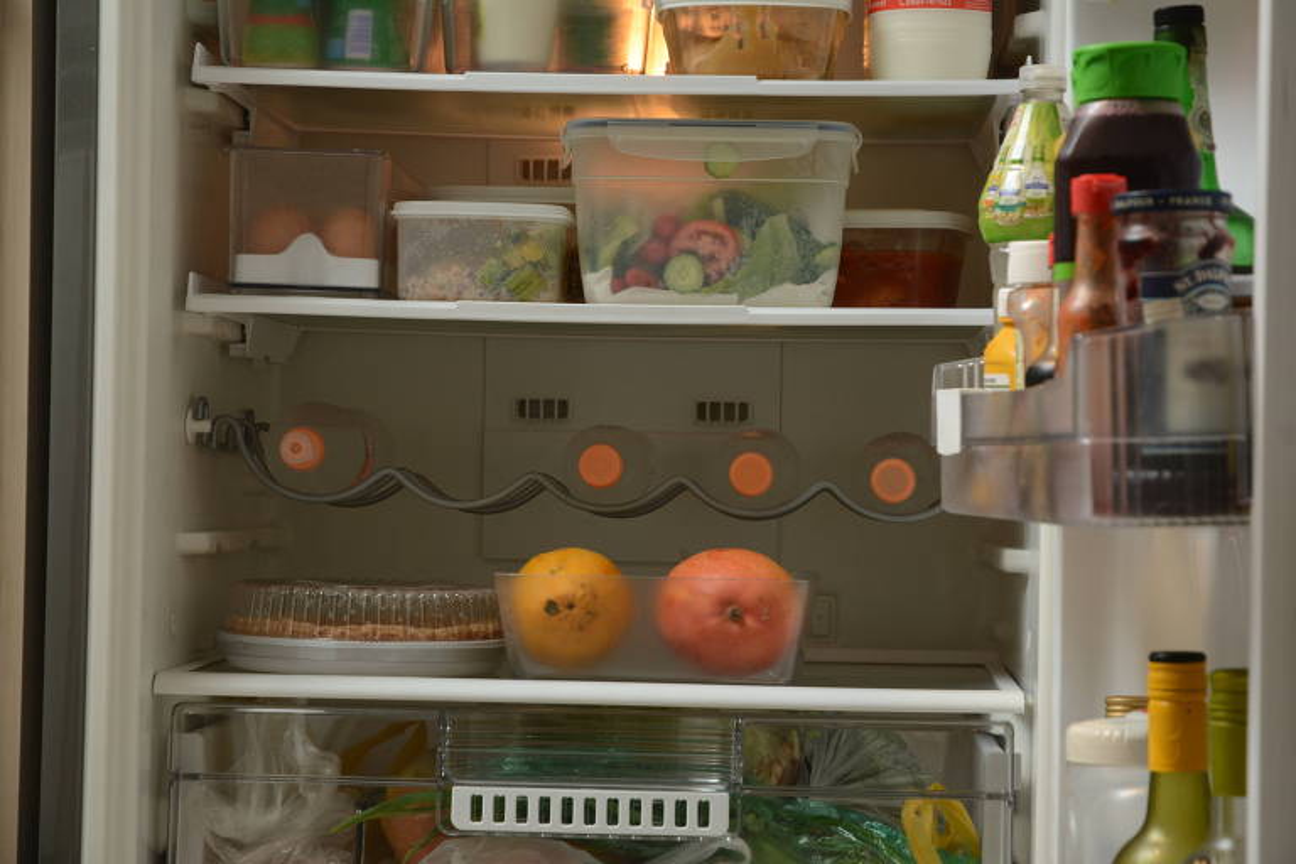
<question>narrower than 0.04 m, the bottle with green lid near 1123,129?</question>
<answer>Nope</answer>
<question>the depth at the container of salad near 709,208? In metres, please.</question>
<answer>About 1.8 m</answer>
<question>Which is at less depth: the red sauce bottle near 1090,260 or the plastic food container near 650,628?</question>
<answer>The red sauce bottle</answer>
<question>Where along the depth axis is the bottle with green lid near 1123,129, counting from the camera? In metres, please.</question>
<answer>About 1.2 m</answer>
